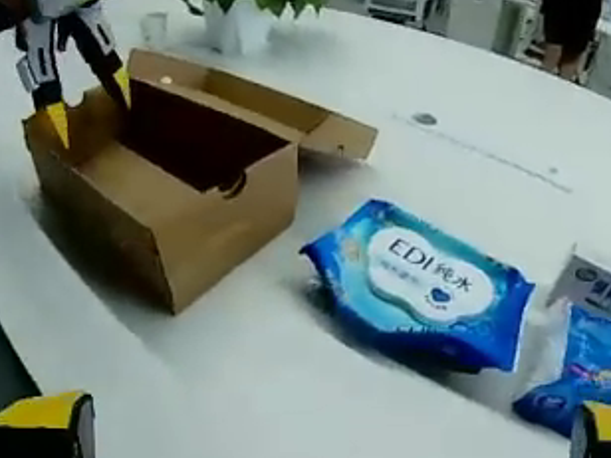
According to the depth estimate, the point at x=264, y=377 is 28.5 centimeters from the camera.
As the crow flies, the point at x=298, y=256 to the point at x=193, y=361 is 13.7 centimeters.
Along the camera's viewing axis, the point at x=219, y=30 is 80.1 centimeters out.
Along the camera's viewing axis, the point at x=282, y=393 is 27.6 centimeters out.
